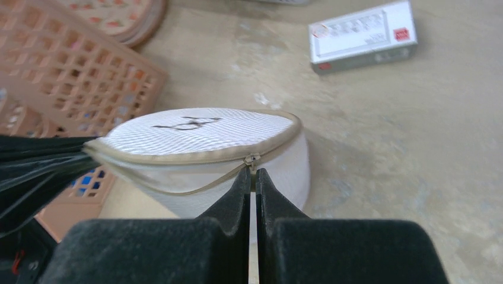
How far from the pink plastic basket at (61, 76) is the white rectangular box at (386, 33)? 38.7 centimeters
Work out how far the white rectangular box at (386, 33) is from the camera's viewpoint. 28.1 centimeters
